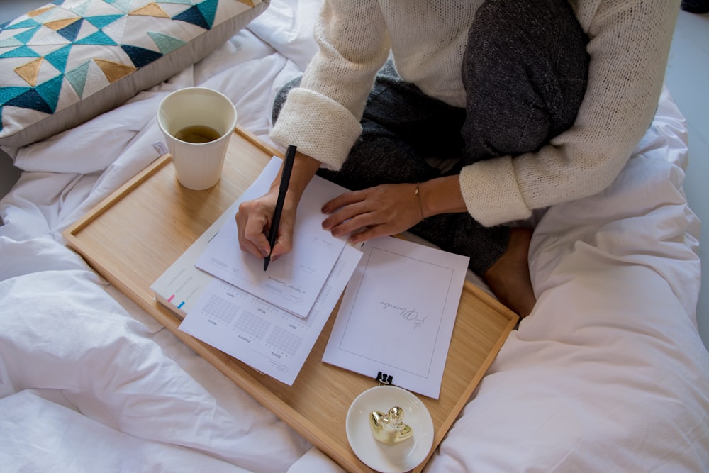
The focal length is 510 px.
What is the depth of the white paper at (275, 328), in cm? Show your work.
Endpoints: (349, 245), (276, 379)
Real size ~ 21.6 cm
Size in pixels = sqrt((349 - 276)**2 + (379 - 245)**2) = 153 px
Distance from the camera = focal length * real size / size in pixels = 510 * 21.6 / 153 = 72.0 cm
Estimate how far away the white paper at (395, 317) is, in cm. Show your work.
Endpoints: (419, 243), (374, 378)
Real size ~ 21.9 cm
Size in pixels = sqrt((419 - 374)**2 + (378 - 243)**2) = 142 px
Distance from the camera = focal length * real size / size in pixels = 510 * 21.9 / 142 = 78.7 cm
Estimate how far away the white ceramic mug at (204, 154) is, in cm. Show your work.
Endpoints: (197, 87), (197, 190)
Real size ~ 16.3 cm
Size in pixels = 190 - 87 = 103 px
Distance from the camera = focal length * real size / size in pixels = 510 * 16.3 / 103 = 80.7 cm
